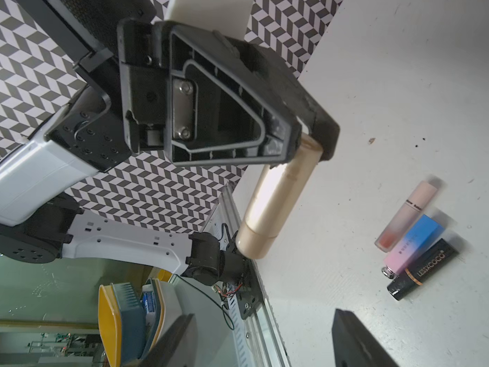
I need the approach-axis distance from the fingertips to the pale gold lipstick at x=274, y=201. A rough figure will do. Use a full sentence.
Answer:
The pale gold lipstick at x=274, y=201 lies ahead of the gripper tips, along the gripper axis, by 4cm.
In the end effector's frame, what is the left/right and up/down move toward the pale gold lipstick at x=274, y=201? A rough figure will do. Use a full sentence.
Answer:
The sideways and vertical offset from the gripper's axis to the pale gold lipstick at x=274, y=201 is 1cm to the right and 3cm up.
